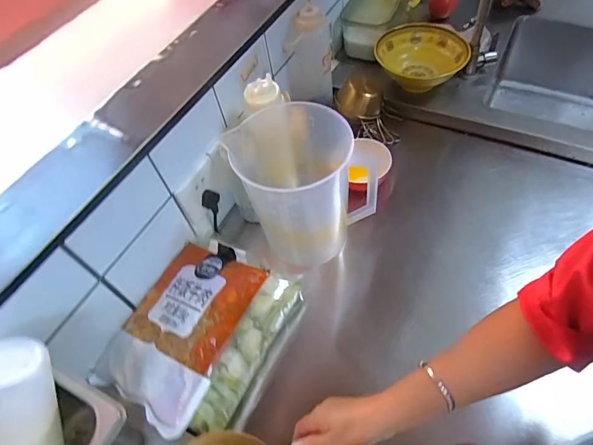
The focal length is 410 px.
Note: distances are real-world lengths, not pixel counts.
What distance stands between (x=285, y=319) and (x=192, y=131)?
35.8 centimetres

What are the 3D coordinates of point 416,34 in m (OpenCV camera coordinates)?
(0.258, -0.404, 0.862)

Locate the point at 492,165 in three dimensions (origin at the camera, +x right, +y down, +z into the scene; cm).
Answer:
(36.9, -10.8, 74.7)

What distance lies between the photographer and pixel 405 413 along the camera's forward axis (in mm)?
419

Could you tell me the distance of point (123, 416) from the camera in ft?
1.362

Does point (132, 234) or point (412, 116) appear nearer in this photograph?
point (132, 234)

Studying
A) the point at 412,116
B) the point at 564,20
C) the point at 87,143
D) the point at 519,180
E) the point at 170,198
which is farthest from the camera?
the point at 564,20

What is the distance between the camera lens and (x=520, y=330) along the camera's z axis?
401 mm

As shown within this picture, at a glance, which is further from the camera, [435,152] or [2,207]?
[435,152]

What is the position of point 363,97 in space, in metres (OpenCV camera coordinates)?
(0.132, -0.244, 0.787)

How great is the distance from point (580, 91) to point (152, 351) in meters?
1.179

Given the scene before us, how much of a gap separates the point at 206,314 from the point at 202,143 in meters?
0.329

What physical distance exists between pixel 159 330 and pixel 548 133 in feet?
2.517

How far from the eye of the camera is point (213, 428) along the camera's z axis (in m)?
0.531

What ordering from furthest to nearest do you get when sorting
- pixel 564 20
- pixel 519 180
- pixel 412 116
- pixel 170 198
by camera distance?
pixel 564 20, pixel 412 116, pixel 519 180, pixel 170 198

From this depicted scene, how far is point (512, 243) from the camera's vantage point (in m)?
0.657

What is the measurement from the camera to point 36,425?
0.423 m

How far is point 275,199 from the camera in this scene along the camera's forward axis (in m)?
0.522

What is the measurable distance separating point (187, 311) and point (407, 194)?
0.429 meters

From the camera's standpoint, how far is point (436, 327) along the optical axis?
61.5 cm

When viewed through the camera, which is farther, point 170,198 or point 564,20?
point 564,20

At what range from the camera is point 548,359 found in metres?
0.396

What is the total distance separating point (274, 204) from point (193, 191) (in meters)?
0.169
